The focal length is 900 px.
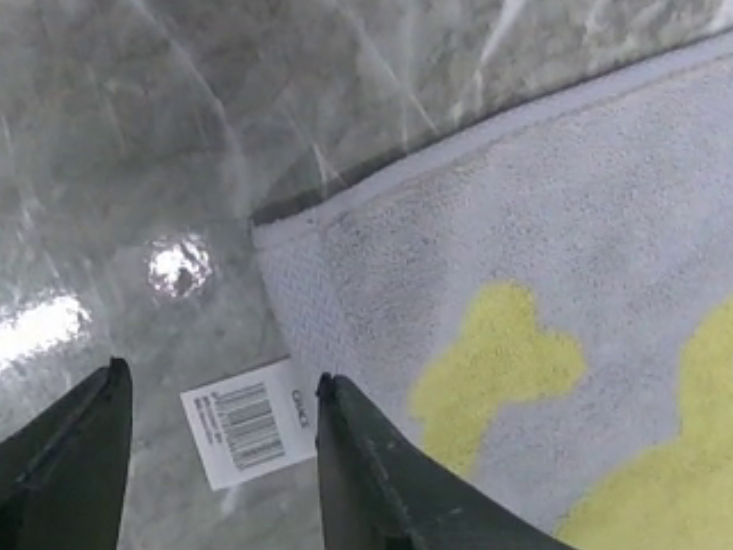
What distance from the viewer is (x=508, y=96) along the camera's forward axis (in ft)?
0.684

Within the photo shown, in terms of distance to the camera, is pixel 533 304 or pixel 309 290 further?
pixel 533 304

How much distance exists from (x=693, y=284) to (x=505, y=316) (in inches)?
2.08

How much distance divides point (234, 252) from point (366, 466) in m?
0.109

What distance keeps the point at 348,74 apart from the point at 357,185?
0.083ft

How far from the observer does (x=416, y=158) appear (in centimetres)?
20.7

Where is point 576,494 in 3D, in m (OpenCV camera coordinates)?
(0.059, 0.062, 0.261)

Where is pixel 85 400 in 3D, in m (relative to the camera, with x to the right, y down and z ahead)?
(-0.039, 0.018, 0.121)

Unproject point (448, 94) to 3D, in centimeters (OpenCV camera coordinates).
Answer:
(1.8, -4.0, 20.4)

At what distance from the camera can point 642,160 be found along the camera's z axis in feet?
0.739

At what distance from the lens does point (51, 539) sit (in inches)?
3.63

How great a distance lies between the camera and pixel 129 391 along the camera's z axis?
0.488 feet

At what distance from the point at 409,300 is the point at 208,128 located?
0.065m

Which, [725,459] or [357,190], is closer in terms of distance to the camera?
[357,190]

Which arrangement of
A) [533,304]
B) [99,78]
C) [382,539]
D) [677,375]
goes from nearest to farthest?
[382,539] < [99,78] < [533,304] < [677,375]

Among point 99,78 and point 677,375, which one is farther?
point 677,375

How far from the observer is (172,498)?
8.72 inches

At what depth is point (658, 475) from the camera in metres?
0.267

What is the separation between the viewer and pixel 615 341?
0.244 m

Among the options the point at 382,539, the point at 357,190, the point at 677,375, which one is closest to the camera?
the point at 382,539

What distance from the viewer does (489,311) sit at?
22.8cm
